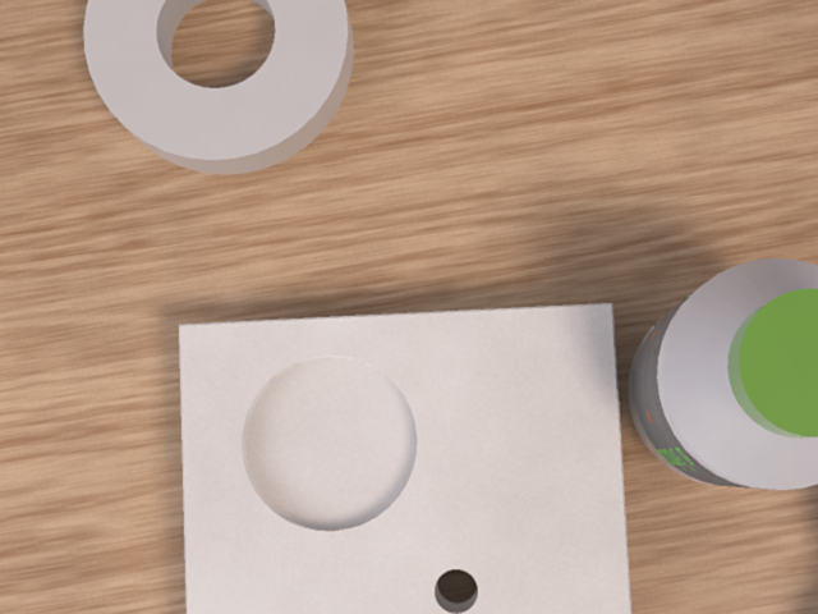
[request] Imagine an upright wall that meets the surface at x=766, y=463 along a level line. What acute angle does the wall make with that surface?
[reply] Roughly 32 degrees.
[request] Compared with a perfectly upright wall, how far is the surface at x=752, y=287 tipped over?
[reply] Roughly 32 degrees.
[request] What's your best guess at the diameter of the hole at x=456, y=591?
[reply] Roughly 0.4 inches.
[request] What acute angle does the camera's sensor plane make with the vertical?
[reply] Roughly 83 degrees.
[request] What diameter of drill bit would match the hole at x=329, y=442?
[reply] Roughly 1.8 inches.
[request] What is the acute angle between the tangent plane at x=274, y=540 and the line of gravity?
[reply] Roughly 90 degrees.
